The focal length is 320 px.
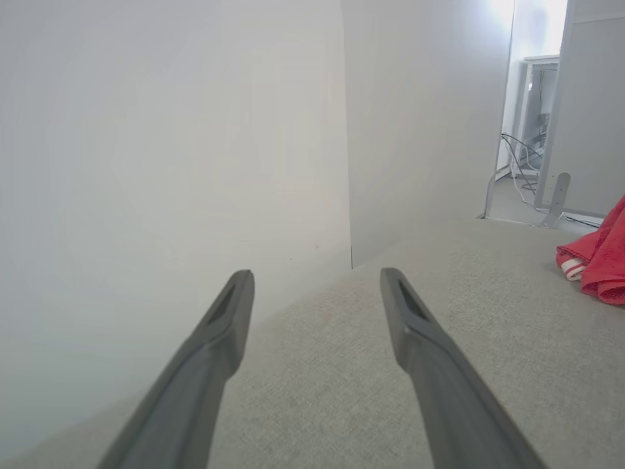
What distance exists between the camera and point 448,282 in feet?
1.181

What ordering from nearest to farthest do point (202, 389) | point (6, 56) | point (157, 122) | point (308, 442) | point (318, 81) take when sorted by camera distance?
point (202, 389) → point (308, 442) → point (6, 56) → point (157, 122) → point (318, 81)

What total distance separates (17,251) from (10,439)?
0.222 m

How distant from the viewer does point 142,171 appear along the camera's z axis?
0.380 metres

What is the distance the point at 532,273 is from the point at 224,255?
0.404m

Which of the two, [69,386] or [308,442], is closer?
[308,442]

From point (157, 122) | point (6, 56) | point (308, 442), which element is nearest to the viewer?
point (308, 442)

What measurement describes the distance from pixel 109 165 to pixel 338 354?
1.043ft

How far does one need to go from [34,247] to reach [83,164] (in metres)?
0.100

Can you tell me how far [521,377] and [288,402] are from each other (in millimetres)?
170

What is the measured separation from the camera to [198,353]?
0.073 metres

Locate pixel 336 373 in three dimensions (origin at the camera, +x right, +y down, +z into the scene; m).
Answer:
(0.019, 0.108, 0.251)

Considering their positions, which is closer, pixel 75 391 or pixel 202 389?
pixel 202 389

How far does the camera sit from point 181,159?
40.4 centimetres

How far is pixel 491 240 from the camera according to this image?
460 millimetres

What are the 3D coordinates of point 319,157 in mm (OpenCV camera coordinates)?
(11, -136, 558)

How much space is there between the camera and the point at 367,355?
265 millimetres

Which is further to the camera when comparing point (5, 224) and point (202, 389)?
point (5, 224)

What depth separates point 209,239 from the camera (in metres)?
0.459

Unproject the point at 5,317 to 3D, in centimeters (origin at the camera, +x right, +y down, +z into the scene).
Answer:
(-32.2, 8.7, 33.0)

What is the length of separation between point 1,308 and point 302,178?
0.412m

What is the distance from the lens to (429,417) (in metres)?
0.067

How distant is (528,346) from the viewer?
252 mm
